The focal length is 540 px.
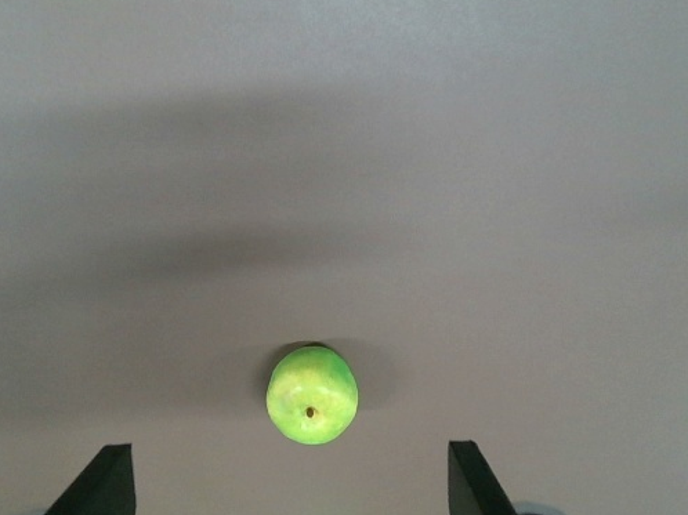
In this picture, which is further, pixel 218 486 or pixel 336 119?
pixel 218 486

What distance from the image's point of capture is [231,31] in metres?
0.398

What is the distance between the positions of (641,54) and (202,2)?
339 millimetres

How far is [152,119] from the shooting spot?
16.46 inches

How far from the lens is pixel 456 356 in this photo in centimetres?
51.6

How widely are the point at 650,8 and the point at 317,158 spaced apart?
0.276m

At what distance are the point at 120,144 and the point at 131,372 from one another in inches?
8.58

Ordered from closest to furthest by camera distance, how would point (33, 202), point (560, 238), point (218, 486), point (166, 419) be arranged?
point (33, 202), point (560, 238), point (166, 419), point (218, 486)

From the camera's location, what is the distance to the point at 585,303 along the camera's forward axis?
50.1 cm

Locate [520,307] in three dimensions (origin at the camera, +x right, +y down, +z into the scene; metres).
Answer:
(0.163, 0.046, 0.499)

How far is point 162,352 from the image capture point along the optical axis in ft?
1.634

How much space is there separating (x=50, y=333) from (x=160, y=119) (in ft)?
0.755

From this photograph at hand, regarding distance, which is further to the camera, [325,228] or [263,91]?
[325,228]

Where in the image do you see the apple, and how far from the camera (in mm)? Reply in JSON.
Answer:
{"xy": [312, 394], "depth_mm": 449}

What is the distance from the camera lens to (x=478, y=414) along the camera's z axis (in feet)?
1.783

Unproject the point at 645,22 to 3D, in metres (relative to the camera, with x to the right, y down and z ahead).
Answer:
(0.230, -0.179, 0.411)

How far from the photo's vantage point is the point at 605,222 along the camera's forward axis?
1.549 ft

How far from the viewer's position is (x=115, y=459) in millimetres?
135
